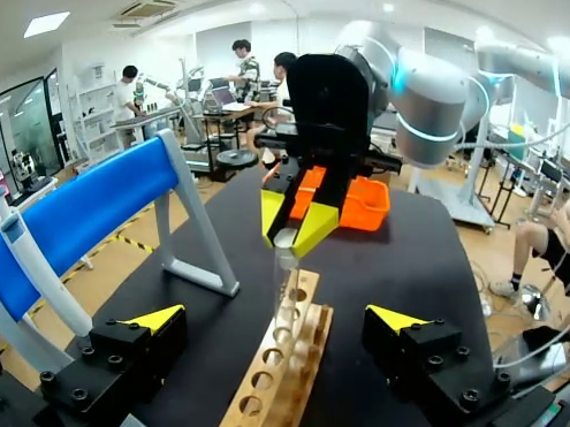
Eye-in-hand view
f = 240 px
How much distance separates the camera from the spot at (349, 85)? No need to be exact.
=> 16 centimeters
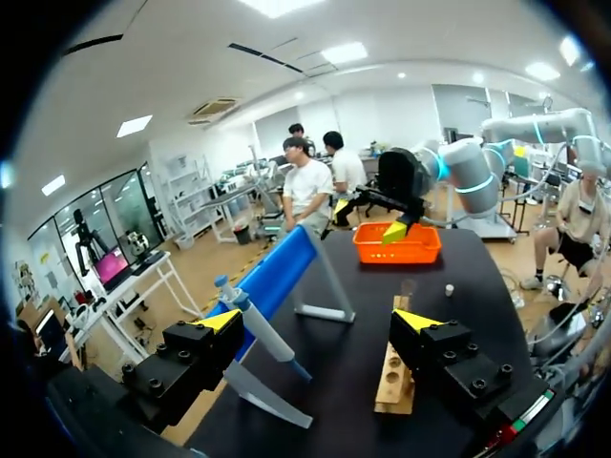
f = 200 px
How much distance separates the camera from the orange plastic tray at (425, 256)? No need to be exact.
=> 59 centimeters
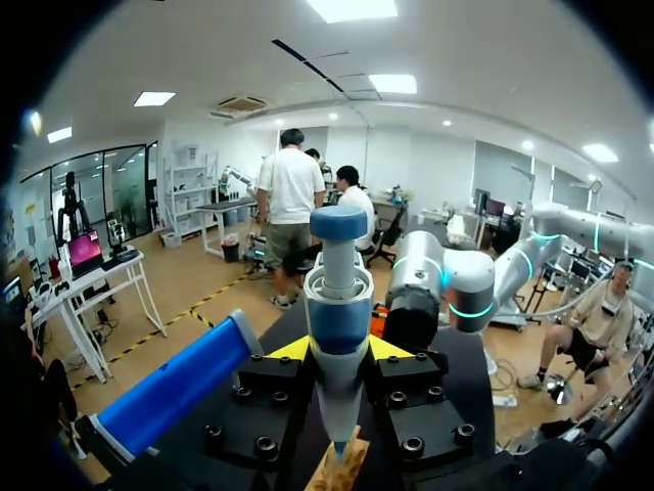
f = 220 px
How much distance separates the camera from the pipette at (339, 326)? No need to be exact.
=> 8 centimeters
